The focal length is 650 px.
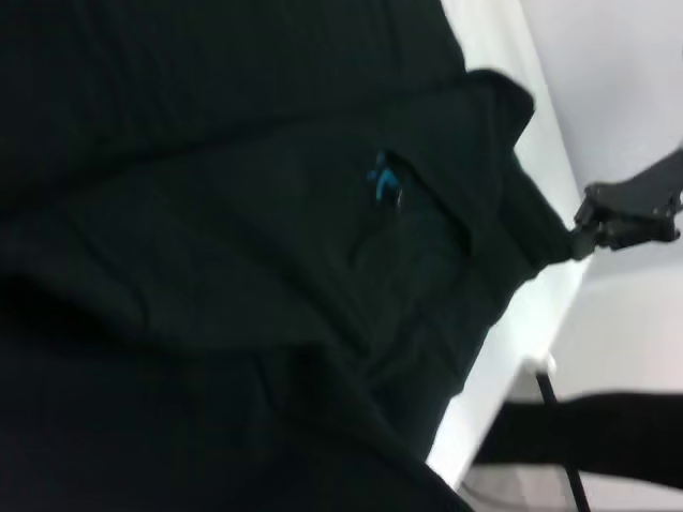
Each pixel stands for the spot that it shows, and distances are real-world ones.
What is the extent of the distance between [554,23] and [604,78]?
3.70 inches

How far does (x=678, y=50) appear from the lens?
786 millimetres

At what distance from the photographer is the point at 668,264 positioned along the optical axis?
0.862 metres

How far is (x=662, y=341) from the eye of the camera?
2.946 feet

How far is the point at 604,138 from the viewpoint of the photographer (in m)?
0.851

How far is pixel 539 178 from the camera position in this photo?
705 mm

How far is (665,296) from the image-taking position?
0.870m

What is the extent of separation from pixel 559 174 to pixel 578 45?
175 mm

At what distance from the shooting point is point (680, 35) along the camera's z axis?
78.0 centimetres

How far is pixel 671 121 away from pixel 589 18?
0.162m

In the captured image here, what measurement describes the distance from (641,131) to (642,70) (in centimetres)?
7.4

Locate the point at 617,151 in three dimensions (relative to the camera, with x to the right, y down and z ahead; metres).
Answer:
(0.353, -0.134, 0.849)

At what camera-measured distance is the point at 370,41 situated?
402 millimetres

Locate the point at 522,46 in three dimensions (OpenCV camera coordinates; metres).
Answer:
(0.215, -0.250, 0.788)

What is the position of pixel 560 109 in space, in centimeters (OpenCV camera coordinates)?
(28.5, -19.1, 86.4)

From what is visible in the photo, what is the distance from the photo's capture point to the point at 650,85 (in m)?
0.810
